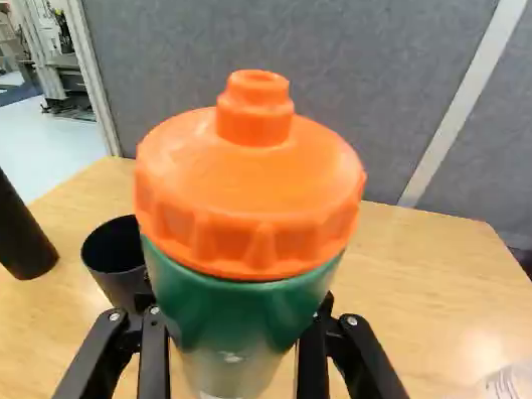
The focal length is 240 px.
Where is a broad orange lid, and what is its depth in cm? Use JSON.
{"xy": [258, 173], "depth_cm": 5.7}
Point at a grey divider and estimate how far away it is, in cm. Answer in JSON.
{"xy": [372, 39], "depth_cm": 45.1}
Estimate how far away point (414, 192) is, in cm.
60.1
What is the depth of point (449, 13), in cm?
39.8
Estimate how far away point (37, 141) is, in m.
2.53
